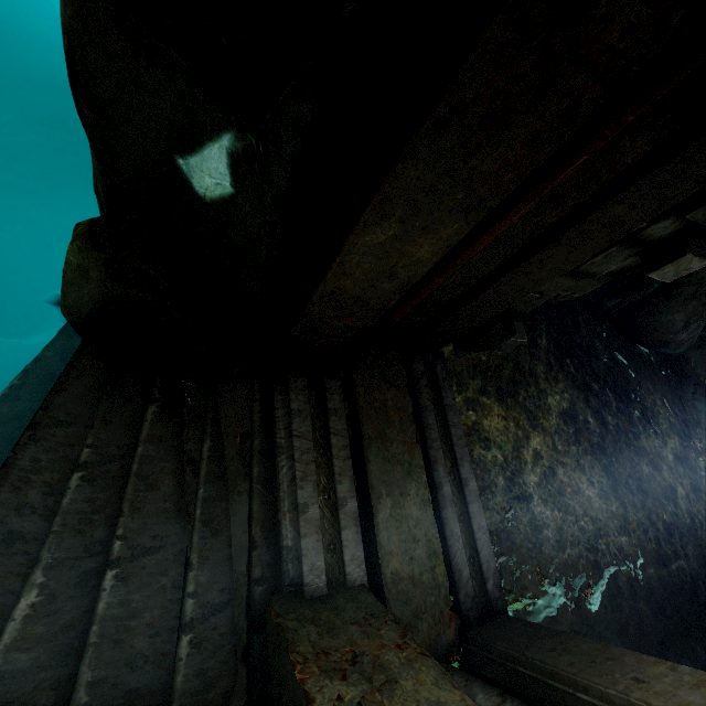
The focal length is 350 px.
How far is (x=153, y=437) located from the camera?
10.6 ft

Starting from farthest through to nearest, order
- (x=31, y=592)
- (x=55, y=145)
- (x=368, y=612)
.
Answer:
(x=55, y=145), (x=31, y=592), (x=368, y=612)

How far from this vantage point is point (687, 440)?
5.90m

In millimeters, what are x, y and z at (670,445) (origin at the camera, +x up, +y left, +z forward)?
(-1419, -4885, 5438)

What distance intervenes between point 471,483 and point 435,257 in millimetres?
2458

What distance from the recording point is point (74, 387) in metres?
3.61

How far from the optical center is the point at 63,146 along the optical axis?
5.48 m

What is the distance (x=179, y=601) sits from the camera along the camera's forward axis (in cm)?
287

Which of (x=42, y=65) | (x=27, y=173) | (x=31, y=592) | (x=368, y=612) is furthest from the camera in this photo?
(x=42, y=65)

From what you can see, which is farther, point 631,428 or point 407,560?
point 631,428

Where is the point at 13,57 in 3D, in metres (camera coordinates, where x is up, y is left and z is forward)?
(4.72, 5.43, 5.65)

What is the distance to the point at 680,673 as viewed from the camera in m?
1.89

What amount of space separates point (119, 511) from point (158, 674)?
128 centimetres

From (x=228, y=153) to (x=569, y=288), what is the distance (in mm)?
3342

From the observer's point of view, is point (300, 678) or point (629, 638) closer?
point (300, 678)

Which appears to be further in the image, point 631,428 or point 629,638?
point 631,428

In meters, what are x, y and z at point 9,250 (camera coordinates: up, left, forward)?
(1.33, 4.48, 4.60)

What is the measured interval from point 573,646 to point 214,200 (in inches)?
149

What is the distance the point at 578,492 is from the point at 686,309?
4.13 metres

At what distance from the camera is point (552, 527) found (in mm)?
3674

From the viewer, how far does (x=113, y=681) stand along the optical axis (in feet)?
8.35

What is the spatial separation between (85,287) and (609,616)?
5557 millimetres

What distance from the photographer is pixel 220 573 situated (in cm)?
280
